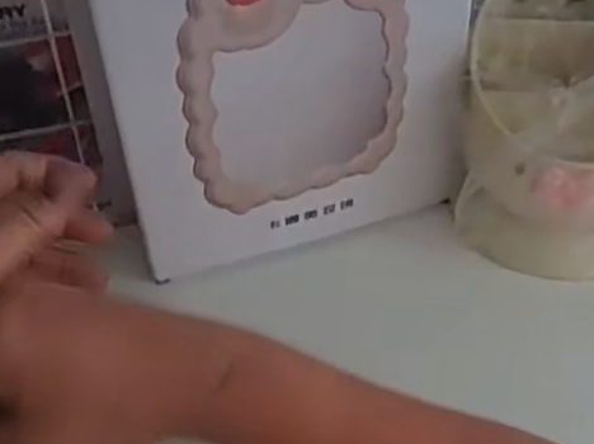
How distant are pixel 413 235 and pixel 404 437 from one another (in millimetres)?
191

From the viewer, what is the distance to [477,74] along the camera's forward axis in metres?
0.417

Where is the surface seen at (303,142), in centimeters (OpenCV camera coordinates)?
(0.4, -4.2, 41.9)

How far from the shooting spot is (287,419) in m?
0.287

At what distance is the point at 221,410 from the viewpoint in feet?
0.932

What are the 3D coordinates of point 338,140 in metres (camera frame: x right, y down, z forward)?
(0.022, -0.044, 0.427)

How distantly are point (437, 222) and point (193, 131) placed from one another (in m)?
0.156

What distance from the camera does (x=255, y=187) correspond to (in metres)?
0.423

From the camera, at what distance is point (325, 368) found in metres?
0.290

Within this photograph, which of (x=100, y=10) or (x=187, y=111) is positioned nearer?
(x=100, y=10)

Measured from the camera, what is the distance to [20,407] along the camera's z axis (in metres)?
0.276

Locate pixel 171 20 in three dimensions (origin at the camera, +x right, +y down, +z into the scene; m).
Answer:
(-0.056, -0.090, 0.350)

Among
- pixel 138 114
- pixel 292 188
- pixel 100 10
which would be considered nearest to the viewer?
pixel 100 10

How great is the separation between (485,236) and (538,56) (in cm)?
10.0

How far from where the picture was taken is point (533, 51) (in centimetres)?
42.5

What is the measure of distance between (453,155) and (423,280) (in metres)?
0.073

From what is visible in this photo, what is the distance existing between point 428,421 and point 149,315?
106 millimetres

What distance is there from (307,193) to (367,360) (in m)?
0.102

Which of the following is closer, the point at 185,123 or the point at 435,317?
the point at 185,123

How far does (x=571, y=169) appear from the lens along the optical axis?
1.290ft

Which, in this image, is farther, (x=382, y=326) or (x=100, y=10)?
(x=382, y=326)

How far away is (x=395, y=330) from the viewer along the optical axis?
1.515 ft

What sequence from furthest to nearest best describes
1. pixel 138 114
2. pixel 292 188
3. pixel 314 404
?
pixel 292 188 → pixel 138 114 → pixel 314 404
